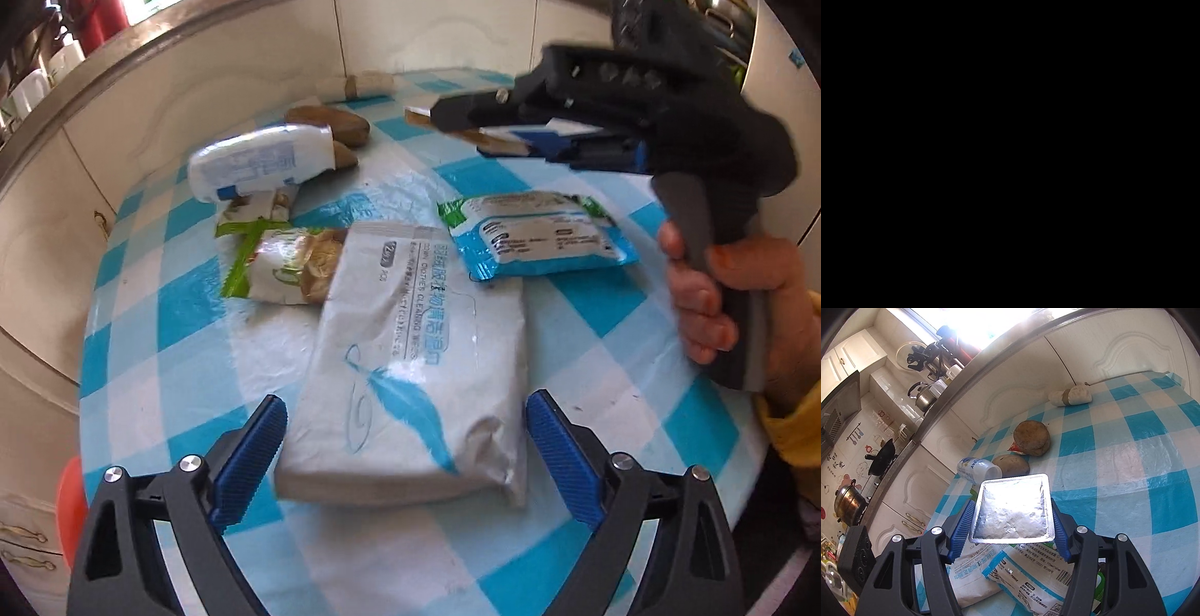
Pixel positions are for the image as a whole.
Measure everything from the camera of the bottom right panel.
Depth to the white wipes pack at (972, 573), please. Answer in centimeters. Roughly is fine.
Somewhere near 15 centimeters.
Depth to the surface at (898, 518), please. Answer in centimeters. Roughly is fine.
Somewhere near 57 centimeters.
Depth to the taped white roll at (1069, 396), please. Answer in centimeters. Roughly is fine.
Somewhere near 26 centimeters.
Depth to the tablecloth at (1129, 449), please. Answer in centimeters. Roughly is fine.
Somewhere near 13 centimeters.
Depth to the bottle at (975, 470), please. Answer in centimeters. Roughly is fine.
Somewhere near 20 centimeters.
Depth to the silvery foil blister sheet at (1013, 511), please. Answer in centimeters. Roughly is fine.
Somewhere near 11 centimeters.
